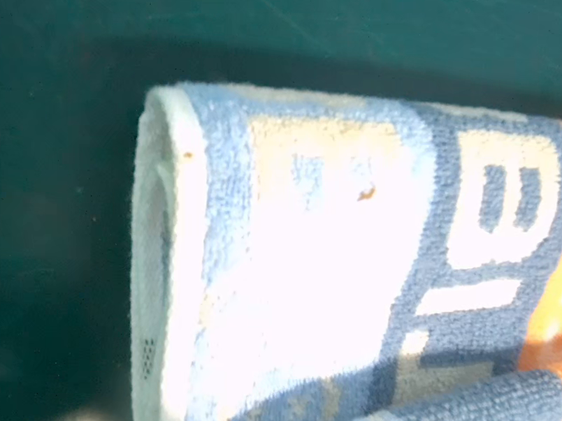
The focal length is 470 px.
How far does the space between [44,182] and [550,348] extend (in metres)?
0.163

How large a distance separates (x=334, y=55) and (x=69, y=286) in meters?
0.093

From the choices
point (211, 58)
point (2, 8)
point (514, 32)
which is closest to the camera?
point (2, 8)

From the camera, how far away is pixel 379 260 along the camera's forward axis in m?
0.116

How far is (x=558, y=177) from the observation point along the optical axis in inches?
5.85

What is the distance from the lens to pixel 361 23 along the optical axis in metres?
0.142

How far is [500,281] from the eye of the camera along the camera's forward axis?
0.145 metres

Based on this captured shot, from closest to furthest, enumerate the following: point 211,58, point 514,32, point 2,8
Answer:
point 2,8 → point 211,58 → point 514,32

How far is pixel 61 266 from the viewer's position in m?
0.103

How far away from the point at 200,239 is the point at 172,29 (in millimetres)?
55

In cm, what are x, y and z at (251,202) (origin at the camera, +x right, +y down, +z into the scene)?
(-0.7, -0.1, 9.0)

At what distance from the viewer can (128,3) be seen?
0.106m

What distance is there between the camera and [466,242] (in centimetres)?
13.2

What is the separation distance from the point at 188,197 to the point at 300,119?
1.16 inches

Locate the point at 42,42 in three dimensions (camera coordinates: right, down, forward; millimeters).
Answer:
(-53, -35, 96)

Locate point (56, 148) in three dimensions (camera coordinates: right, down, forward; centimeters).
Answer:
(-5.2, -1.3, 10.0)

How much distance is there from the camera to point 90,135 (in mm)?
104

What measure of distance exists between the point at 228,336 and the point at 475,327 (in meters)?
0.081

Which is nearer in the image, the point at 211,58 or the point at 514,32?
the point at 211,58

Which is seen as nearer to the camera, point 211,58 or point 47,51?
point 47,51

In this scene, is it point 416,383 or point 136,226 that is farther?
point 416,383

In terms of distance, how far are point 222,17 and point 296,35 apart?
2.2 cm

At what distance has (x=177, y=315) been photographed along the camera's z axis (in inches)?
3.44
